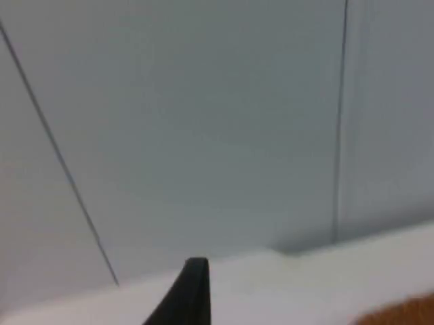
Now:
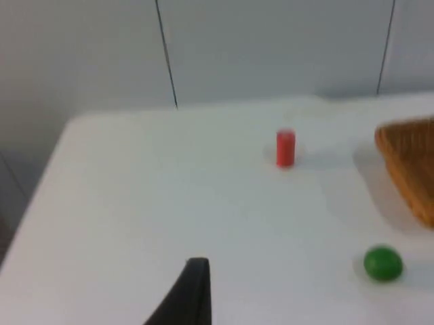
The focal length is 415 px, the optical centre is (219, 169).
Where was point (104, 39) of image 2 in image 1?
[21, 238]
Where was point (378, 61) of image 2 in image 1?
[331, 211]
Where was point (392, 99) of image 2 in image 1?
[353, 250]
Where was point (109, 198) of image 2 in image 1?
out of view
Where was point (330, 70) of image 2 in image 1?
[283, 225]
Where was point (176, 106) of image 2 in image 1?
[117, 283]
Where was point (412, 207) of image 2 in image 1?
out of view
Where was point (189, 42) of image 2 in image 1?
[123, 224]
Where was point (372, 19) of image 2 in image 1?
[319, 176]
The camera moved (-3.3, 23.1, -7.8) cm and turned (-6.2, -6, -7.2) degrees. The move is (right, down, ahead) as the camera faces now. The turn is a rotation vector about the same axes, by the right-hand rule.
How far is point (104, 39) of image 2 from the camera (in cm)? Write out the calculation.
Match in image 1: (21, 238)
Lens distortion: small
Without the rotation = (21, 238) rotated by (6.2, 6, 7.2) degrees = (69, 169)
Parallax in y = 169 - 39 = 130 px
Pixels from centre = 169 - 169 = 0 px
Depth = (focal length * move down - pixels from centre * move ahead) / parallax = (415 * 23.1 - 0 * (-7.8)) / 130 = (9586.5 - 0) / 130 = 9586.5 / 130 = 73.7 cm
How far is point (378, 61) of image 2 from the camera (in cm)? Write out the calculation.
Match in image 1: (331, 211)
Lens distortion: small
Without the rotation = (331, 211) rotated by (6.2, 6, 7.2) degrees = (375, 184)
Parallax in y = 184 - 61 = 123 px
Pixels from centre = 184 - 169 = 15 px
Depth = (focal length * move down - pixels from centre * move ahead) / parallax = (415 * 23.1 - 15 * (-7.8)) / 123 = (9586.5 - (-117)) / 123 = 9703.5 / 123 = 78.9 cm
